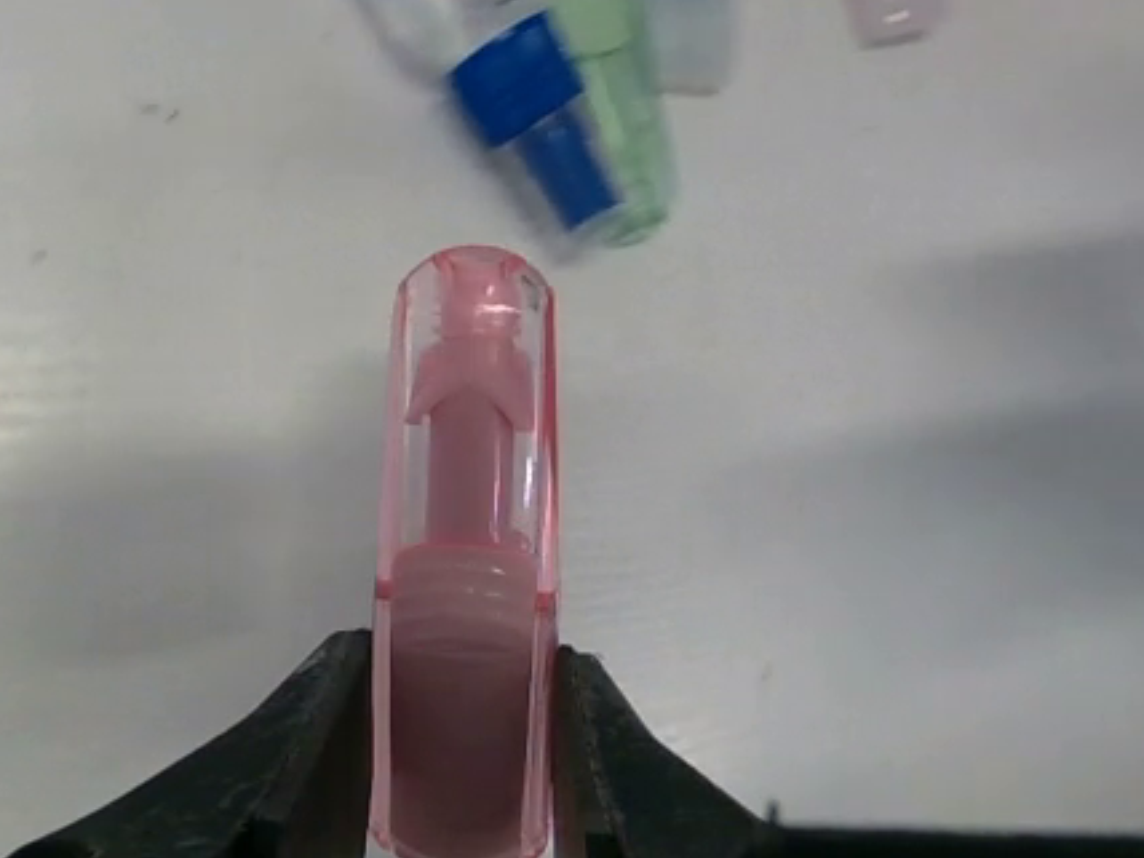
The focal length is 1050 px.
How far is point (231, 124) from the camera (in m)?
0.193
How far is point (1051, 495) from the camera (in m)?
0.284
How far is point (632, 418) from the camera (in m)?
0.230
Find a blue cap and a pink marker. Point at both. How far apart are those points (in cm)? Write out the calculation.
Blue cap: pixel (514, 86), depth: about 19.2 cm
Pink marker: pixel (466, 576), depth: about 12.8 cm
Difference across the image: about 8.9 cm
Depth difference = 19.2 - 12.8 = 6.4 cm
Straight-line distance = sqrt(difference across the image^2 + depth difference^2) = sqrt(8.9^2 + 6.4^2) = 11.0 cm
